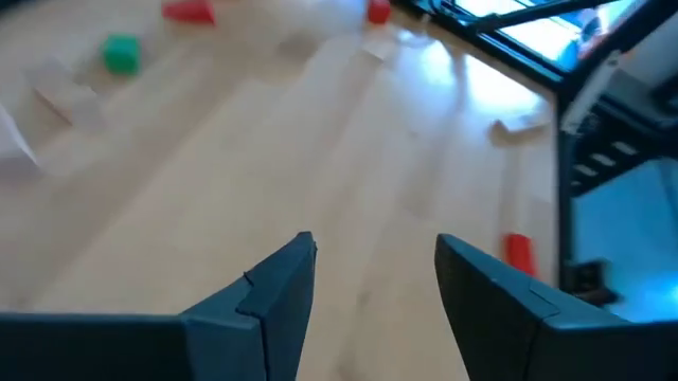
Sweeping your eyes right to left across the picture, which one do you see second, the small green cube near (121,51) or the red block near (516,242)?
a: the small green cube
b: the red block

a

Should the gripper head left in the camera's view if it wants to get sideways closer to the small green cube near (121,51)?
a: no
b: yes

b

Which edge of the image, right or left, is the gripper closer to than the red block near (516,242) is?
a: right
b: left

b

